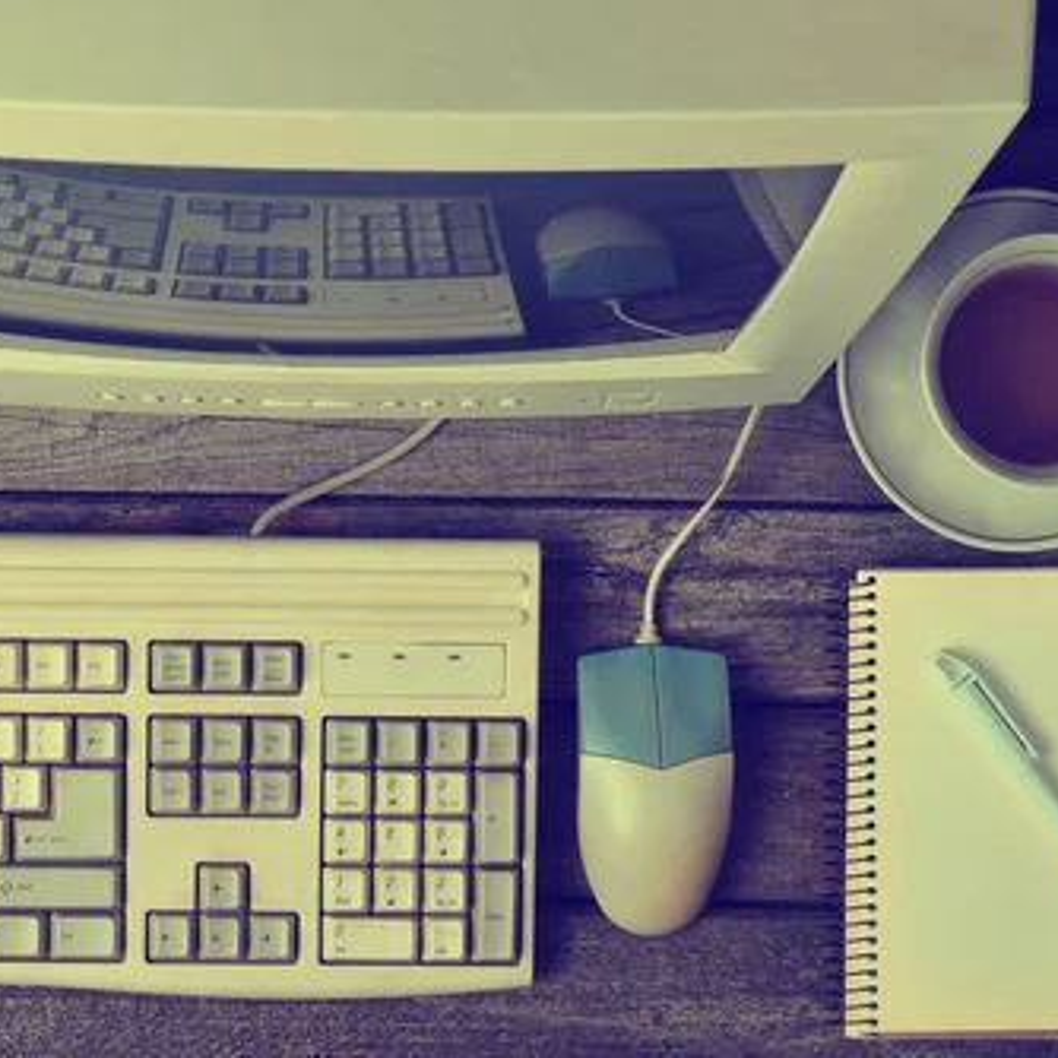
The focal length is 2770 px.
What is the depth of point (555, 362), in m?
0.942
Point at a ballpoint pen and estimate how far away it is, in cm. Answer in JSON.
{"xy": [1037, 783], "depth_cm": 108.4}
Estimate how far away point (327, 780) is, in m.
1.066
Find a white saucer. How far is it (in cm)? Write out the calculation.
Pixel: (907, 410)
Edges: (948, 536), (1037, 191)
Size in the image = √((1037 - 948)² + (536 - 191)²) = 356 px
Real size ≈ 13.9 cm
Distance = focal length × real size / size in the image = 2770 × 13.9 / 356 = 108.2 cm
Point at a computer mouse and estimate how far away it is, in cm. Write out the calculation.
Pixel: (654, 780)
Edges: (650, 932), (654, 644)
Size in the image = √((654 - 650)² + (932 - 644)²) = 288 px
Real size ≈ 11.2 cm
Distance = focal length × real size / size in the image = 2770 × 11.2 / 288 = 107.7 cm
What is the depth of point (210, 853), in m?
1.070
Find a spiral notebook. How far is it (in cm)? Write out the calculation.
Pixel: (980, 834)
Edges: (1005, 1034), (1034, 571)
Size in the image = √((1034 - 1005)² + (1034 - 571)²) = 464 px
Real size ≈ 18.3 cm
Distance = focal length × real size / size in the image = 2770 × 18.3 / 464 = 109.2 cm
